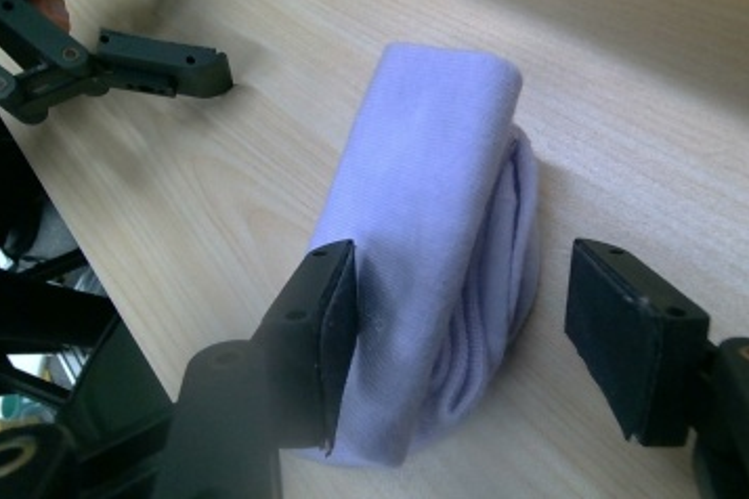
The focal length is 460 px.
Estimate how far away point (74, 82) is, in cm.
15.1
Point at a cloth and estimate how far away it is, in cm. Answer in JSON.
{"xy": [435, 189], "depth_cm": 10.1}
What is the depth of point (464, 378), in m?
0.110
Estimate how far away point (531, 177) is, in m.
0.113
